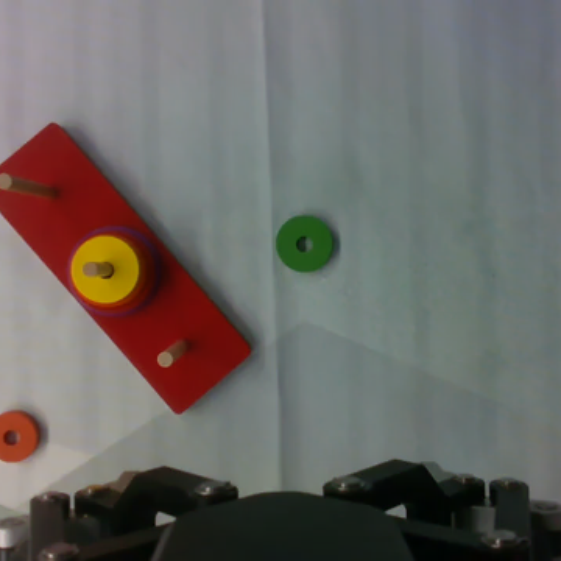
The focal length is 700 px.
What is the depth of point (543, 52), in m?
0.424
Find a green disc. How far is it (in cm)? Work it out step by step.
Location: (304, 243)
Edge pixels: (276, 243), (332, 243)
Span in the image = 332 - 276 = 56 px
Physical span ~ 3.3 cm
Depth = focal length * physical span / span in the image = 700 * 3.3 / 56 = 41.2 cm
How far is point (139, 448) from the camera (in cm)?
42.0
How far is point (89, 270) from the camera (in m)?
0.350
